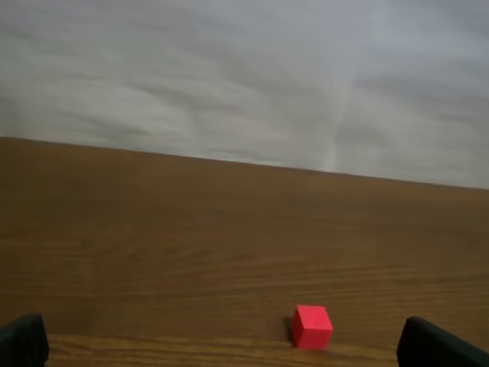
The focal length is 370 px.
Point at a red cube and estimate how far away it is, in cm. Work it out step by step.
Position in the image: (312, 328)
Opposite edges: (291, 326), (332, 328)
Apparent size = √((332 - 291)² + (328 - 326)²) = 41 px
Actual size ≈ 3.4 cm
Depth = focal length × actual size / apparent size = 370 × 3.4 / 41 = 30.7 cm
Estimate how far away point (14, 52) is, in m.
0.548
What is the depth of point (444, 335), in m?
0.079
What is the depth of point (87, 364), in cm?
27.3
